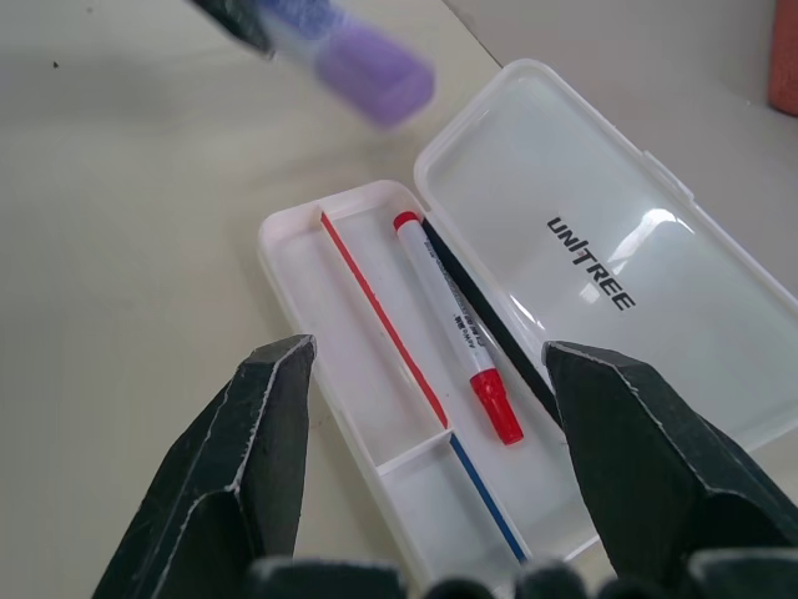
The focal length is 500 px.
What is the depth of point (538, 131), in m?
0.23
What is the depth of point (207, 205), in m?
0.27
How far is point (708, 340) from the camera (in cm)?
18.9
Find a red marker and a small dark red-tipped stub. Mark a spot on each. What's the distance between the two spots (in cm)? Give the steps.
Red marker: at (444, 298), depth ~ 23.5 cm
Small dark red-tipped stub: at (405, 217), depth ~ 25.8 cm
Offset in the image plane ~ 4.6 cm
Depth offset = 25.8 - 23.5 = 2.3 cm
Straight-line distance = sqrt(offset in the image plane**2 + depth offset**2) = sqrt(4.6**2 + 2.3**2) = 5.1 cm
